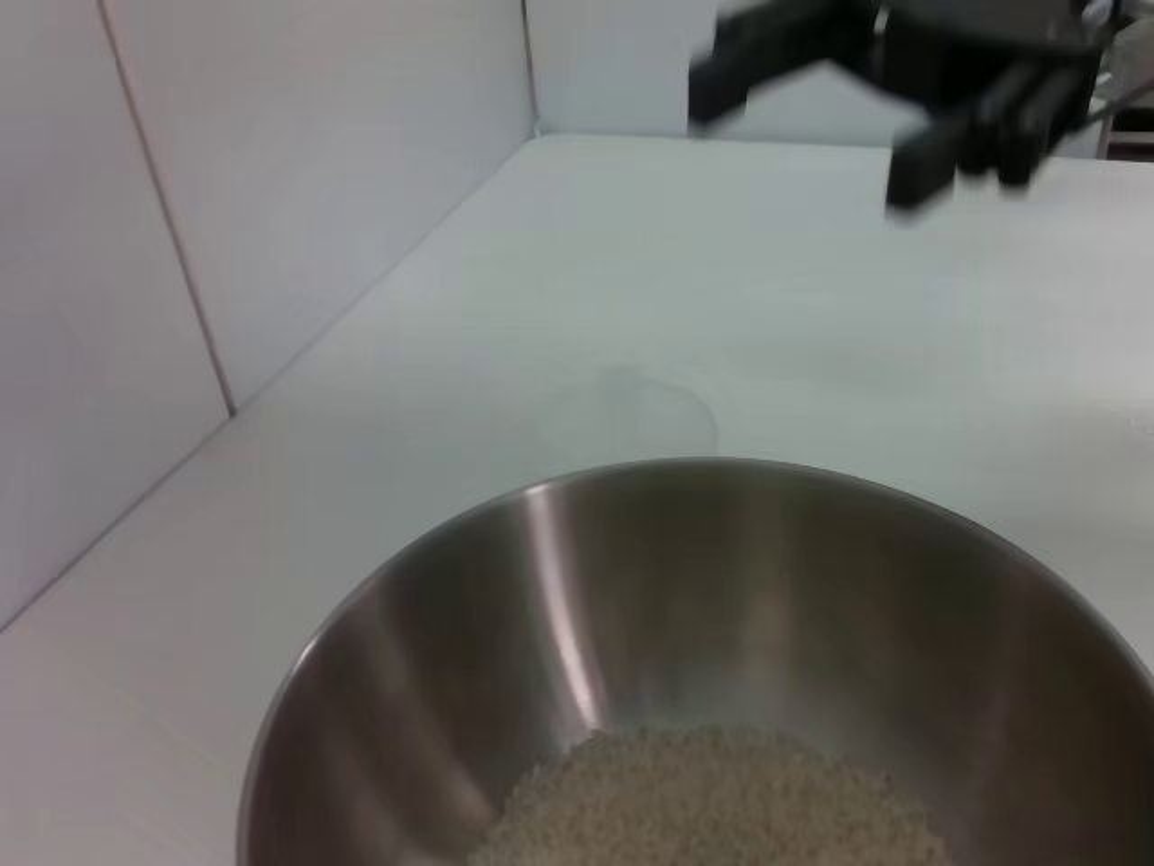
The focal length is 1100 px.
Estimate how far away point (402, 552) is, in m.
0.317
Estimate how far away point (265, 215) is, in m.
0.560
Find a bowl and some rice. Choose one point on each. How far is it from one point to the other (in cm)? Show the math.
Bowl: pixel (722, 668), depth: about 36.4 cm
Rice: pixel (722, 805), depth: about 34.5 cm
Gap in the image plane: about 3.9 cm
Depth gap = 36.4 - 34.5 = 1.9 cm
Straight-line distance = sqrt(gap in the image plane^2 + depth gap^2) = sqrt(3.9^2 + 1.9^2) = 4.3 cm
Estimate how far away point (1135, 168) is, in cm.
69.2
